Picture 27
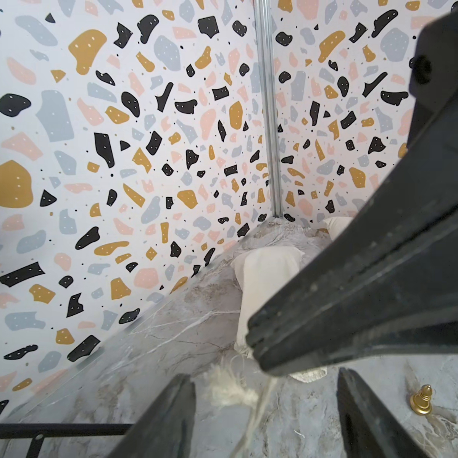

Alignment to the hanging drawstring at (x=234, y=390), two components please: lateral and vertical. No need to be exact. Left: 6 centimetres / down: 33 centimetres.
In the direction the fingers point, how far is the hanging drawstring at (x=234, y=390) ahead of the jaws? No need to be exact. 22 centimetres.
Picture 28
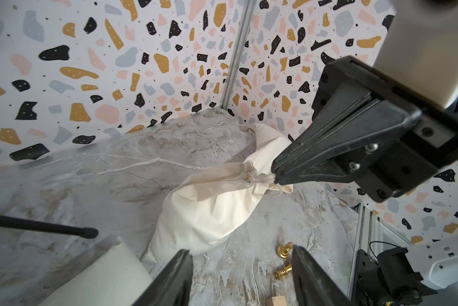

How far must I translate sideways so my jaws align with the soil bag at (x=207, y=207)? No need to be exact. Left: 5 centimetres.
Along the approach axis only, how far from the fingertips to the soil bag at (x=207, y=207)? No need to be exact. 14 centimetres.
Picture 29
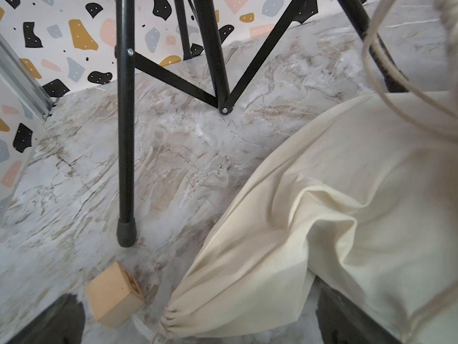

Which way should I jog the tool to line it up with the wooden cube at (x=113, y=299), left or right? Left.
